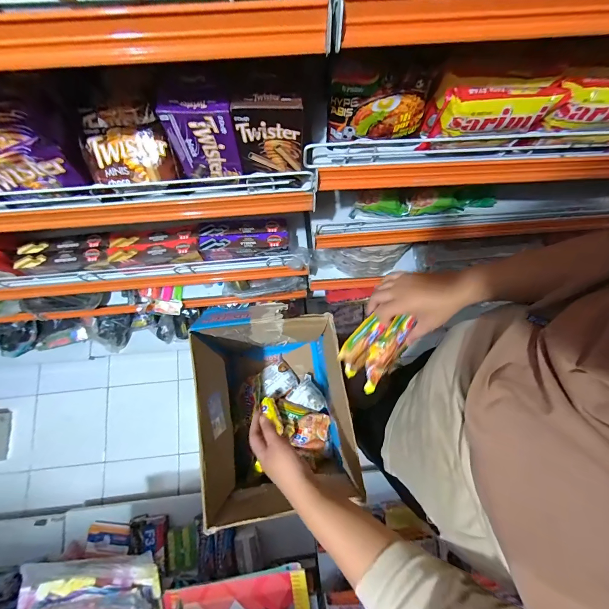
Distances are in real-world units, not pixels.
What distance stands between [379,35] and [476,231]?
0.504 meters

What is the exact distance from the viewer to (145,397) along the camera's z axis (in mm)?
1232

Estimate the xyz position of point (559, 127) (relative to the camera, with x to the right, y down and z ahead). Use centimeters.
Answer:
(34.3, -23.7, 42.2)

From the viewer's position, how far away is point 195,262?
73.6cm

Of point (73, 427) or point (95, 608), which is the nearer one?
point (95, 608)

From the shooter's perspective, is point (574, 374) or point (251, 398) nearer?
point (574, 374)

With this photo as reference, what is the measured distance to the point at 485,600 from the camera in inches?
10.40

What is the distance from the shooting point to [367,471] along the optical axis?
1073mm

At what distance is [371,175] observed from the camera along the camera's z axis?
1.549 feet

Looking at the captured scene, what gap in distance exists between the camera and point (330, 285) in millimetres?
892

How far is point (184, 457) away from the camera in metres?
1.153

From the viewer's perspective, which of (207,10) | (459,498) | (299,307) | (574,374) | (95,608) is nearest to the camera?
(574,374)

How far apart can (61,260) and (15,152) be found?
1.159 feet

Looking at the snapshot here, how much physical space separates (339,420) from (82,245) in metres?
0.714

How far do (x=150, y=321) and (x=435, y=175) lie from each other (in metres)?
1.054

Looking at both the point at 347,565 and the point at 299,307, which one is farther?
the point at 299,307

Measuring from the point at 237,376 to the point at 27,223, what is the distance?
0.559 meters

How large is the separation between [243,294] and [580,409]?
811mm

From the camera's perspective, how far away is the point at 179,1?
0.257m

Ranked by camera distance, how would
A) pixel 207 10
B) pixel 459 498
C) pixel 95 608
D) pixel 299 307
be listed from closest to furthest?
pixel 207 10
pixel 459 498
pixel 95 608
pixel 299 307

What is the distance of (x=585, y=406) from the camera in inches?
6.43

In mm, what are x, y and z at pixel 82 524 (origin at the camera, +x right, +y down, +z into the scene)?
(-778, 772, 969)

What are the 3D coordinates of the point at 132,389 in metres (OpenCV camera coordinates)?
(-0.742, 0.371, 1.232)
